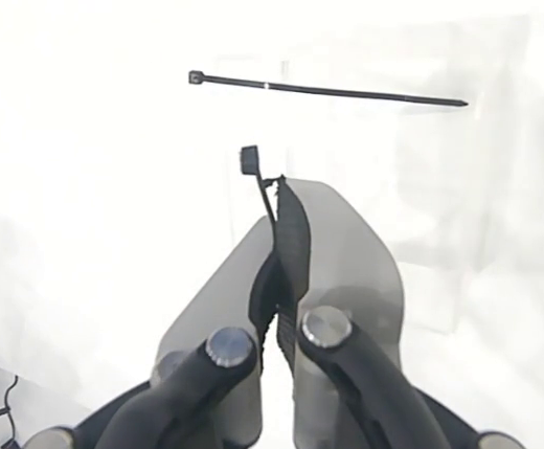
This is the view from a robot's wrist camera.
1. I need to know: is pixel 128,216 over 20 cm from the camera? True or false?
True.
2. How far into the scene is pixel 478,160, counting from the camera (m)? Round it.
Close to 0.17 m.
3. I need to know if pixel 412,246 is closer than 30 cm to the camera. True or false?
True.
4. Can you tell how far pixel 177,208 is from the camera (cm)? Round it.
Around 27 cm.
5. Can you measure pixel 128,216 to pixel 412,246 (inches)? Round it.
That's roughly 7 in.
